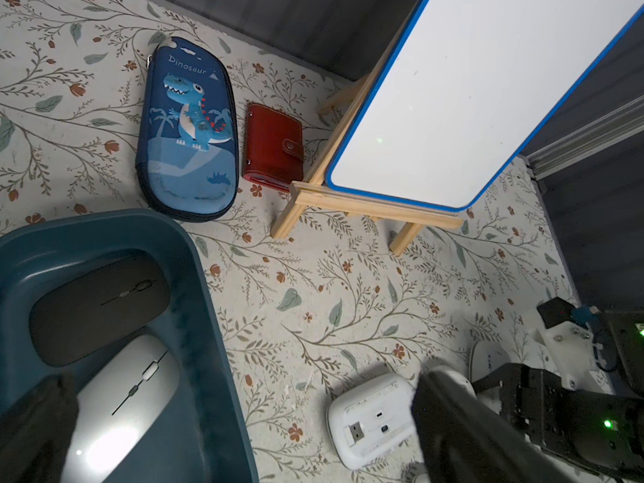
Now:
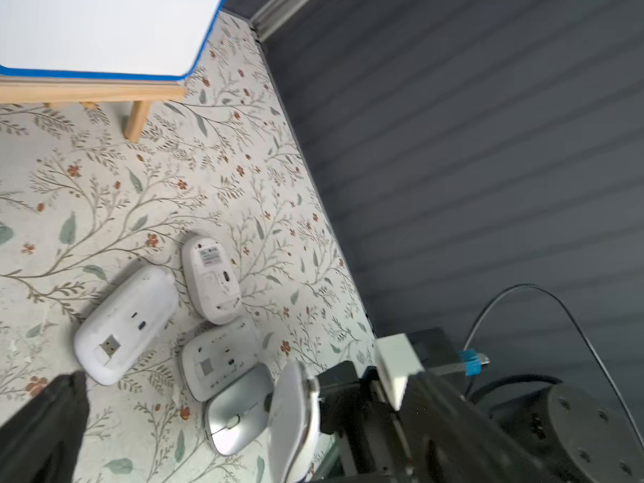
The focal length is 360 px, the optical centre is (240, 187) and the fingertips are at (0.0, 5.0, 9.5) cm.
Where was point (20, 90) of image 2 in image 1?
[341, 202]
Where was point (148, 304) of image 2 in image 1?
[392, 411]
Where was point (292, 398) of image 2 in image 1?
out of view
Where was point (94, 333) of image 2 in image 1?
[345, 412]
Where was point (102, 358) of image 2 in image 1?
[348, 439]
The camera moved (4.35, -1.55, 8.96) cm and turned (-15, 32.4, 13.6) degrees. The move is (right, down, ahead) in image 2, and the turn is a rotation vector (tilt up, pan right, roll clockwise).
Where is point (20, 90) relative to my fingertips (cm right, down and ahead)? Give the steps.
Match in image 1: (341, 202)
Lens distortion: small
Corrected for the turn = (341, 202) rotated by (15, -32.4, -13.6) degrees = (121, 105)
Shift in x = 121 - 20 = 101 px
Pixels from centre = 121 - 240 = -119 px
Depth = (focal length * move right - pixels from centre * move ahead) / shift = (360 * 4.35 - (-119) * 8.96) / 101 = (1566 - (-1066.24)) / 101 = 2632.24 / 101 = 26.1 cm
Right of the camera: about -16.0 cm
Down from the camera: about -6.6 cm
Offset = (right, down, depth) - fingertips = (-16.0, -6.6, 26.1) - (0.0, 5.0, 9.5) = (-16.0, -11.6, 16.6) cm
Between the fingers? no
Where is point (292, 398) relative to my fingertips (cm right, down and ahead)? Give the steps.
Match in image 1: out of view, so can't triangulate
Depth: about 24.1 cm
Right of the camera: about 3.5 cm
Down from the camera: about 13.3 cm
Offset = (right, down, depth) - fingertips = (3.5, 13.3, 24.1) - (0.0, 5.0, 9.5) = (3.5, 8.3, 14.6) cm
Between the fingers? no
